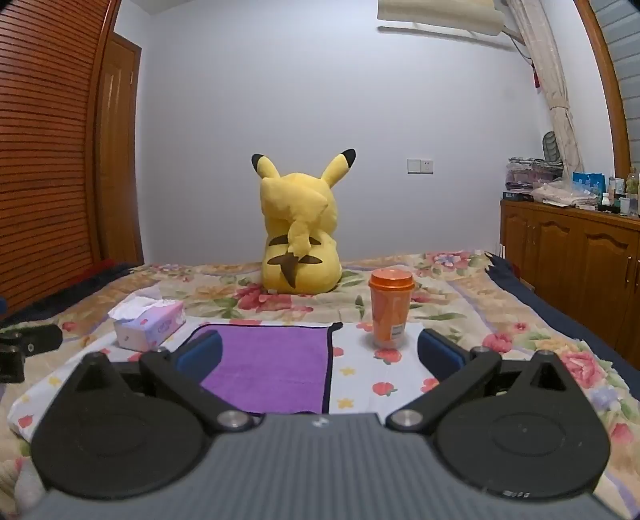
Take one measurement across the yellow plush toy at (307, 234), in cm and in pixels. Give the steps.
Physical size ≈ 36.7 cm
Endpoints: (304, 174), (311, 294)
Size in pixels = √((311 − 304)² + (294 − 174)²) = 120 px
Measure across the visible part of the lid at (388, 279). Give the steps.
Physical size ≈ 7.7 cm
Endpoints: (370, 279), (413, 279)
Size in pixels = 413 − 370 = 43 px
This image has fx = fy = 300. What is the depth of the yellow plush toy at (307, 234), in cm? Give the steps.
Distance = focal length × physical size / size in pixels = 300 × 36.7 / 120 = 91.8 cm
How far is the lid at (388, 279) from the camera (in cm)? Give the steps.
Distance = focal length × physical size / size in pixels = 300 × 7.7 / 43 = 53.7 cm
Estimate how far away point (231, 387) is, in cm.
41.3
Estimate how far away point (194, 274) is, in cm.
109.8
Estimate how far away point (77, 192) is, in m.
0.805
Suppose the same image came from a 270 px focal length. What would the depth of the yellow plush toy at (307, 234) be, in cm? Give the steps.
Distance = focal length × physical size / size in pixels = 270 × 36.7 / 120 = 82.6 cm
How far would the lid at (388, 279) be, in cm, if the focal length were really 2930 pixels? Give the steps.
Distance = focal length × physical size / size in pixels = 2930 × 7.7 / 43 = 524.7 cm
